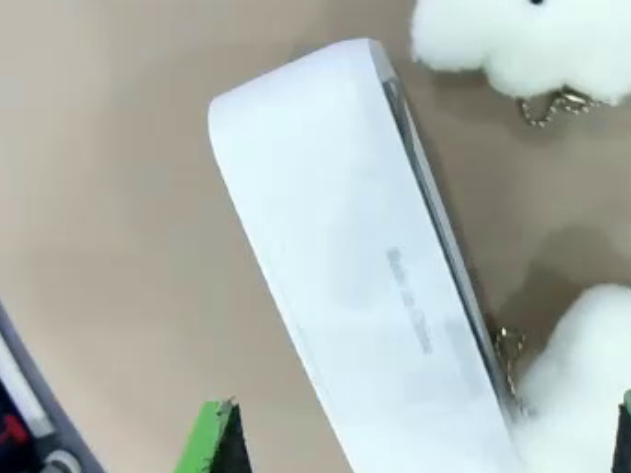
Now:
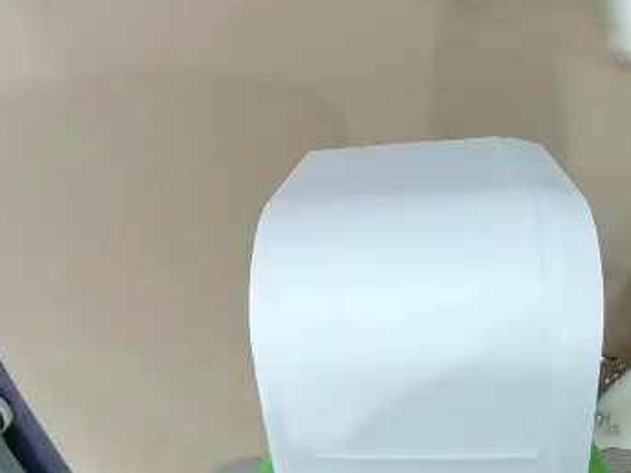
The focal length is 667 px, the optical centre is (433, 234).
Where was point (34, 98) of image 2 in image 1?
[57, 156]
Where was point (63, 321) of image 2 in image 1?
[89, 327]
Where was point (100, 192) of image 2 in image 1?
[110, 223]
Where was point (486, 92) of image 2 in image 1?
hidden
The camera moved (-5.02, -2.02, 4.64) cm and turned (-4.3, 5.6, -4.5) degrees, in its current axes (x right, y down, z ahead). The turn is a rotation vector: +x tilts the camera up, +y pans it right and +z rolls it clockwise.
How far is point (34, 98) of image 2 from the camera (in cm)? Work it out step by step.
Match in image 1: (57, 156)
Lens distortion: too large to triangulate
Estimated depth ≈ 17.0 cm
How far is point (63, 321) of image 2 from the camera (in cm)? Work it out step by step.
Match in image 1: (89, 327)
Lens distortion: too large to triangulate
Estimated depth ≈ 19.4 cm
